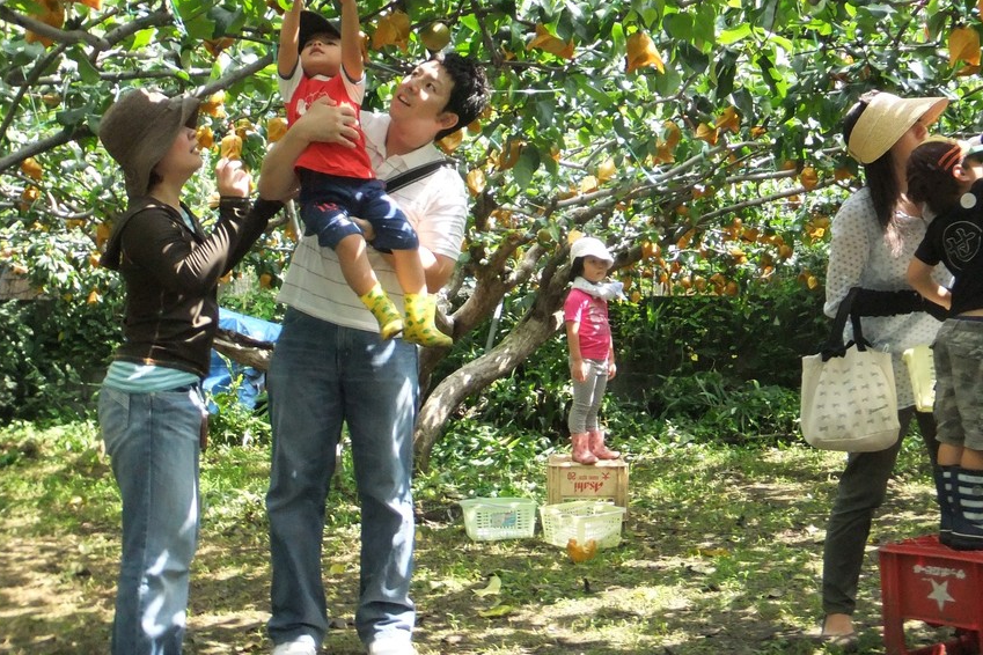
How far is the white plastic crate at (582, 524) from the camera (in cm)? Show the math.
Endpoints: (541, 522), (622, 525)
True size: about 31.5 cm
Size in the image = sqrt((622 - 541)^2 + (525 - 522)^2) = 81 px
Focal length: about 1210 px
Depth = focal length * true size / size in the image = 1210 * 31.5 / 81 = 470.6 cm
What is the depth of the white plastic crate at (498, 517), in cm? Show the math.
Endpoints: (463, 520), (536, 518)
True size: about 29.7 cm
Size in the image = sqrt((536 - 463)^2 + (520 - 518)^2) = 73 px
Depth = focal length * true size / size in the image = 1210 * 29.7 / 73 = 492.3 cm
